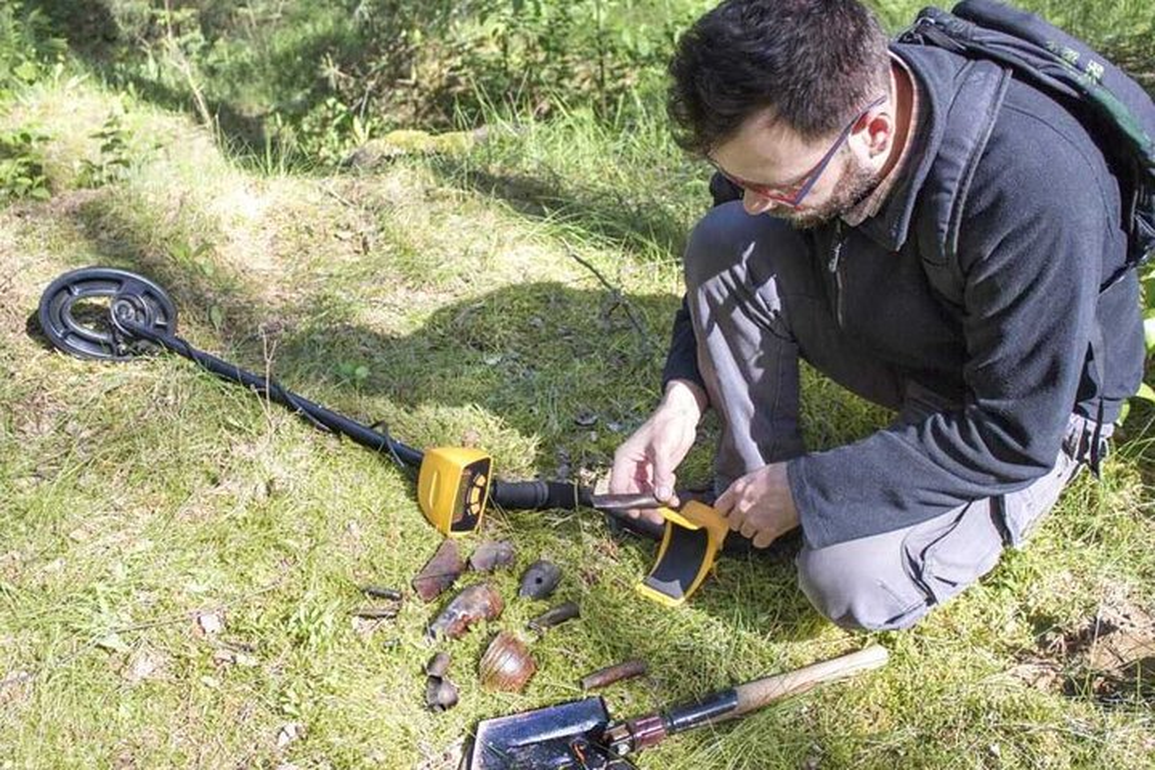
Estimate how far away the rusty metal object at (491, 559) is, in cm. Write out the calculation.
Edges: (468, 557), (515, 557)
Actual size ~ 12.3 cm
Apparent size = 515 - 468 = 47 px
Focal length ~ 1040 px
Distance = focal length * actual size / apparent size = 1040 * 12.3 / 47 = 272.2 cm
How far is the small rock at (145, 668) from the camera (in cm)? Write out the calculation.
Edges: (126, 666), (163, 666)
Actual size ~ 8.8 cm
Apparent size = 163 - 126 = 37 px
Distance = focal length * actual size / apparent size = 1040 * 8.8 / 37 = 247.4 cm
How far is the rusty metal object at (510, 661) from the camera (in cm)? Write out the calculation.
Edges: (506, 630), (506, 692)
Actual size ~ 14.6 cm
Apparent size = 692 - 630 = 62 px
Distance = focal length * actual size / apparent size = 1040 * 14.6 / 62 = 244.9 cm
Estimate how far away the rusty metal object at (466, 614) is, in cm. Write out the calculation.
Edges: (427, 629), (500, 593)
Actual size ~ 20.3 cm
Apparent size = sqrt((500 - 427)**2 + (629 - 593)**2) = 81 px
Distance = focal length * actual size / apparent size = 1040 * 20.3 / 81 = 260.6 cm
